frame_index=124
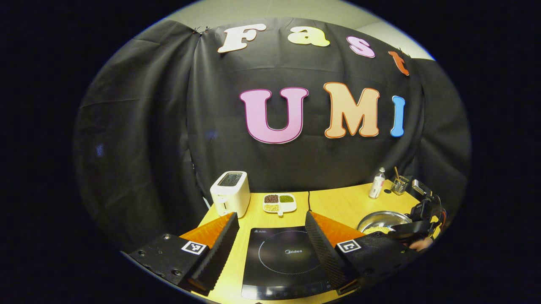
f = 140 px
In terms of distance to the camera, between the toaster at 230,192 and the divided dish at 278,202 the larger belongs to the divided dish.
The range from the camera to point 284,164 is 69.2 centimeters.
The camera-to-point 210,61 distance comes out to 55.4 centimeters.
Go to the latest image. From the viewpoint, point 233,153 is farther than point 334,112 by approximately 15.1 centimeters.
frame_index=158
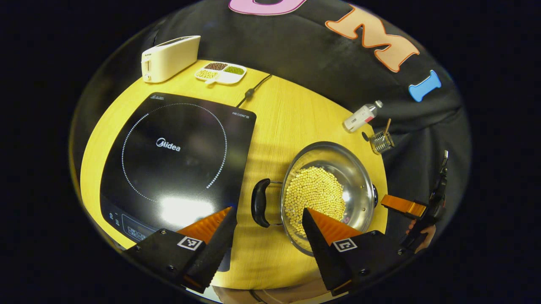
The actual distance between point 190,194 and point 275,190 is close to 15.8 centimeters.
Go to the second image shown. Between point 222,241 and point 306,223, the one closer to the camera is point 222,241.
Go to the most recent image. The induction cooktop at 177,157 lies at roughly 17.4 centimeters from the camera.
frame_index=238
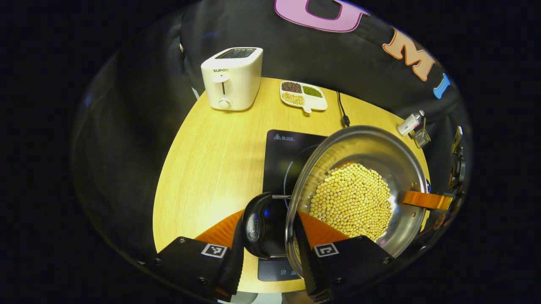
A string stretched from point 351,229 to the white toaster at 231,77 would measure 36.3 centimeters.
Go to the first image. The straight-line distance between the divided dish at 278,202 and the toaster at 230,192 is 24.9 centimeters.
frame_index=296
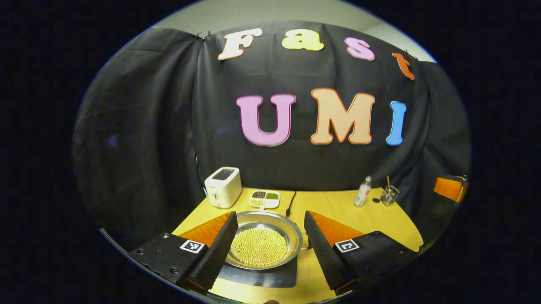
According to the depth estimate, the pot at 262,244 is 33.8 centimeters from the camera.
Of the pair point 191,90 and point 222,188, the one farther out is point 191,90.
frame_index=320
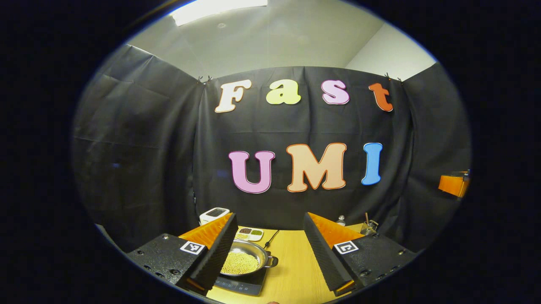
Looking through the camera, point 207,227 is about 9.9 centimeters away.
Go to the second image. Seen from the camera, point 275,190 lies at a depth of 25.8 centimeters.
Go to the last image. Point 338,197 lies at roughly 68.1 centimeters from the camera.
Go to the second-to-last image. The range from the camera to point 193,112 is 75.8 centimeters.
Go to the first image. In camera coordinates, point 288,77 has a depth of 54.4 centimeters.
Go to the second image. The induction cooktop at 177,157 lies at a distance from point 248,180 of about 13.6 centimeters.
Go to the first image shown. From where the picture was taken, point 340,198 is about 59.3 centimeters away.
